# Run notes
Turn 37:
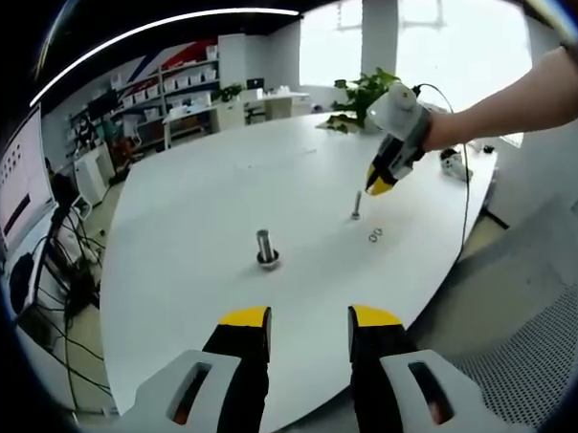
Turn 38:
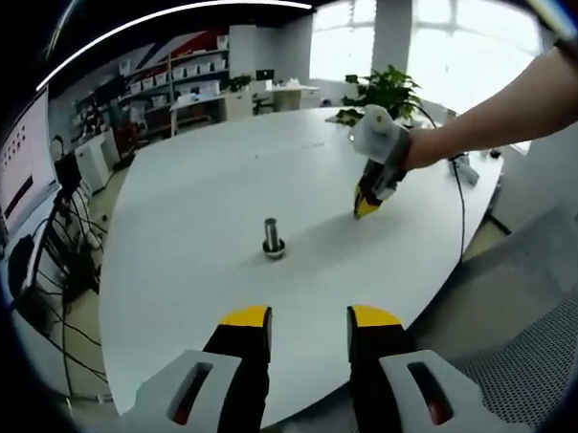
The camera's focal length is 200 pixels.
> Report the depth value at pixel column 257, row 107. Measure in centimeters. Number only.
392.2
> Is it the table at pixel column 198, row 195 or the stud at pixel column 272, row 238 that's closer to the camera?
stud
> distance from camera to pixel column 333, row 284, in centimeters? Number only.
27.9
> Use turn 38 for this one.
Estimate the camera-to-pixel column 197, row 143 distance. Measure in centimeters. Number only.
78.6
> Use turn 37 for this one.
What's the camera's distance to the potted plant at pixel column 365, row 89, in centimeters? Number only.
82.7
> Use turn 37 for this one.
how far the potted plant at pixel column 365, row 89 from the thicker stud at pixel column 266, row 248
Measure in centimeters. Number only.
96.3
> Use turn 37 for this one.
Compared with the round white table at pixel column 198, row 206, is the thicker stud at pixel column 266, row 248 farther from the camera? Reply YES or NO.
NO.
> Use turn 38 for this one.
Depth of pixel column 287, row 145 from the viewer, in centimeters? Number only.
69.1
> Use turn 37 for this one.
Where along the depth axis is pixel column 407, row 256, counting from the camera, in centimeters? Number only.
31.5
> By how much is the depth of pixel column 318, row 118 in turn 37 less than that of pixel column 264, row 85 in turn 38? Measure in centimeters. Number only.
136.1
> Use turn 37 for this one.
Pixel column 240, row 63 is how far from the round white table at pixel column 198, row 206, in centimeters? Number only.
526.7
